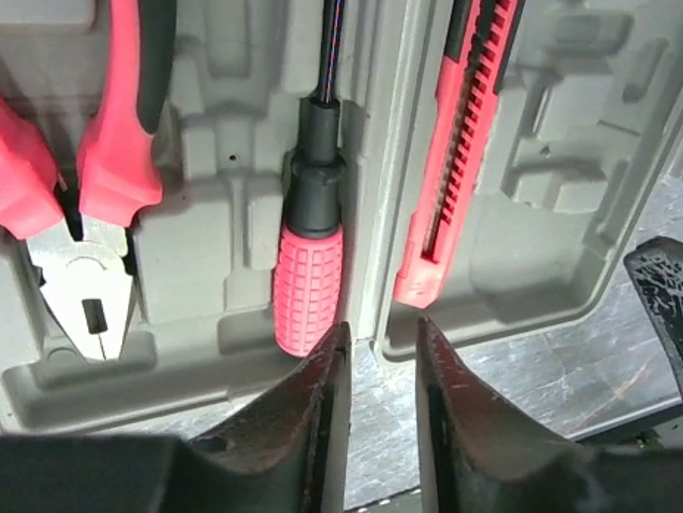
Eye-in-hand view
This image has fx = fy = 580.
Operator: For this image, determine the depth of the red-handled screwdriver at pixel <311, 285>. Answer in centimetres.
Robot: 19.2 cm
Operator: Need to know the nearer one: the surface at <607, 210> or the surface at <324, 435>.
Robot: the surface at <324, 435>
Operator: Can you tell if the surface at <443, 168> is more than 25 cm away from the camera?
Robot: no
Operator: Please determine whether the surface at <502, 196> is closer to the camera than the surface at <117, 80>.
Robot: no
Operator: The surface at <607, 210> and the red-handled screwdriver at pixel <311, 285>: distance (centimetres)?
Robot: 15.0 cm
